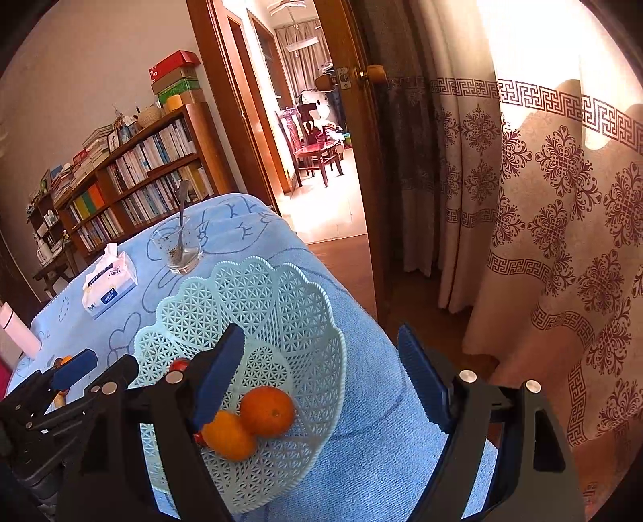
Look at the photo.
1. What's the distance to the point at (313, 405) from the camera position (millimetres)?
roughly 147 millimetres
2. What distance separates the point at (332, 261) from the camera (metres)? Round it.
roughly 1.55 metres
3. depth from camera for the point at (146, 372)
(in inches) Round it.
roughly 7 inches
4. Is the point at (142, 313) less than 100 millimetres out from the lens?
no
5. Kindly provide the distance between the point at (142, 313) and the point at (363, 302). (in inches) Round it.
roughly 41 inches
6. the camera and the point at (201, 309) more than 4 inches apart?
yes
